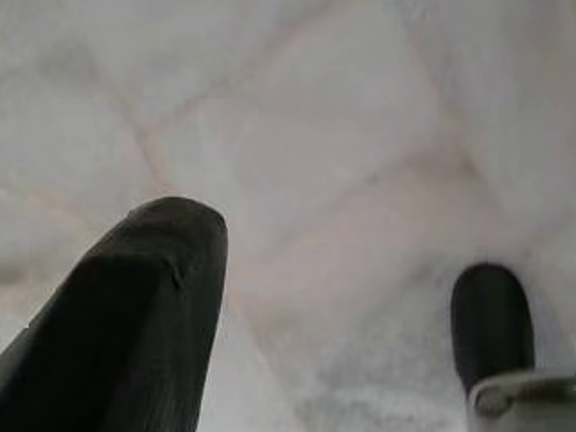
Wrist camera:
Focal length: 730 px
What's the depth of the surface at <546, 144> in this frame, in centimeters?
Maybe 62.0 centimeters.

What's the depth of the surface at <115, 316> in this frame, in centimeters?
Maybe 6.9 centimeters.

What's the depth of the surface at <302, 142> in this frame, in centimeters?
Maybe 64.6 centimeters.

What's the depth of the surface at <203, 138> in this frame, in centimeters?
Maybe 65.8 centimeters.

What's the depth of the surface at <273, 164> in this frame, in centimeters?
Maybe 65.0 centimeters.

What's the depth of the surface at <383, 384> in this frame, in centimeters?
Maybe 64.4 centimeters.

